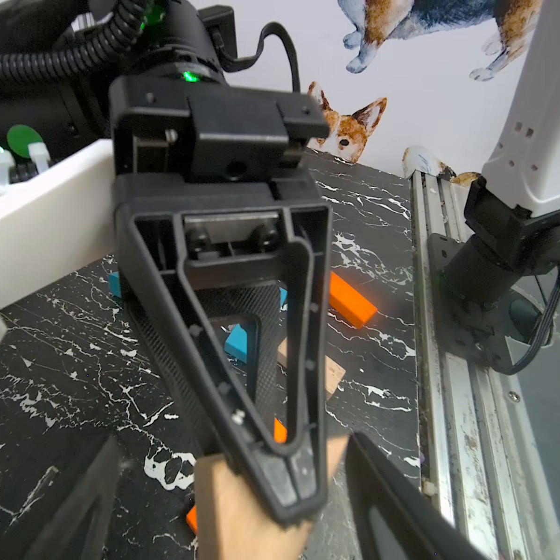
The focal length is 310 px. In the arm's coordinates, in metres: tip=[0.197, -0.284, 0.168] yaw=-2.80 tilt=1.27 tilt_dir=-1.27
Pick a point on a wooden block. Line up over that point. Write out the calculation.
Wooden block: at (239, 531)
Where the gripper would land: (234, 449)
Offset right in the picture ≈ -0.001 m
Offset up in the picture ≈ -0.020 m
Picture right, in the arm's axes = (cos(yaw), sin(yaw)) = (cos(-2.80), sin(-2.80)) = (-0.942, -0.335)
Picture up, in the arm's axes = (-sin(yaw), cos(yaw)) = (0.335, -0.942)
Move = offset right * picture right + offset up * picture up = -0.001 * (-0.942, -0.335) + (-0.020) * (0.335, -0.942) = (-0.006, 0.019) m
Target = tip + move = (0.197, -0.284) + (-0.006, 0.019) = (0.191, -0.265) m
Length of the move = sqrt((-0.006)^2 + 0.019^2) = 0.01992 m
Lined up before moving (within 0.02 m)? 0.01992 < 0.02, so yes
